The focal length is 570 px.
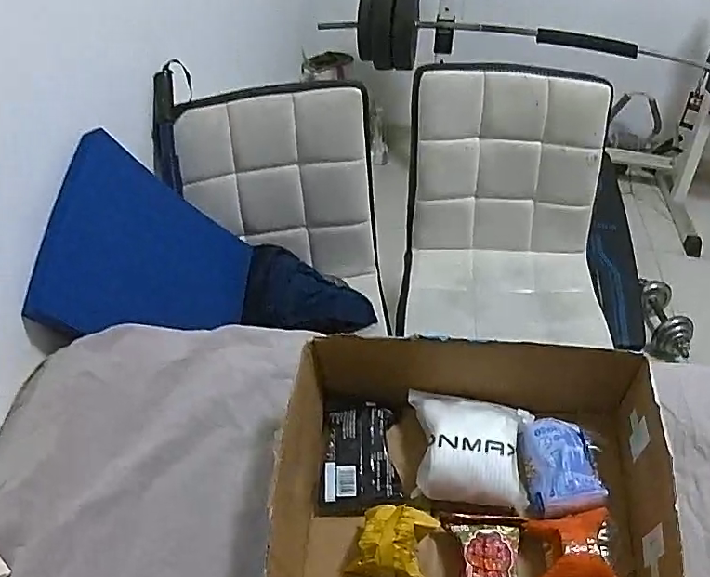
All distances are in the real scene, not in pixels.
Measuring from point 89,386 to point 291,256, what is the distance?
555 millimetres

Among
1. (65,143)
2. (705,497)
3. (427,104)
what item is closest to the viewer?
(705,497)

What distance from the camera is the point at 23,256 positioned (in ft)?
2.189

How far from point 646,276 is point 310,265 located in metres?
1.218

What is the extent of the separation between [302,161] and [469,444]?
0.716 meters

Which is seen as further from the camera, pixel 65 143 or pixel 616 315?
pixel 616 315

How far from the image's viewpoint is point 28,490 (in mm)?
538

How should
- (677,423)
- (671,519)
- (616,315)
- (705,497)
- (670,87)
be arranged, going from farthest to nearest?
1. (670,87)
2. (616,315)
3. (677,423)
4. (705,497)
5. (671,519)

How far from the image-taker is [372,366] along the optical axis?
1.828 ft

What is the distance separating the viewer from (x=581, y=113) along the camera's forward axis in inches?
40.54

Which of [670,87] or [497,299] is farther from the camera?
[670,87]

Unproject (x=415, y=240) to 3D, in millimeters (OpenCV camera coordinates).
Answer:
(128, -105, 1232)

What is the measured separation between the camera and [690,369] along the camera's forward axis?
602 mm

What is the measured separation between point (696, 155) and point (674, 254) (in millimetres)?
428

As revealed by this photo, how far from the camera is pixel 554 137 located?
1.072 m

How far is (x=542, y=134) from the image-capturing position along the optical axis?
1.072 m

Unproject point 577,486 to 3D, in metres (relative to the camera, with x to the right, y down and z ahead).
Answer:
(0.201, 0.176, 0.466)

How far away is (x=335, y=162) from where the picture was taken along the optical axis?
1.063 m

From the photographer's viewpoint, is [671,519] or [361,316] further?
[361,316]

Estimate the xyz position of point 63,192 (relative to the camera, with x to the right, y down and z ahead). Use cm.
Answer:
(-41.1, -15.3, 72.7)

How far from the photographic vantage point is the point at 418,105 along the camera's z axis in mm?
1059

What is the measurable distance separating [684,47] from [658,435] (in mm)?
2025

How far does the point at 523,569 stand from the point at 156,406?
0.429 meters
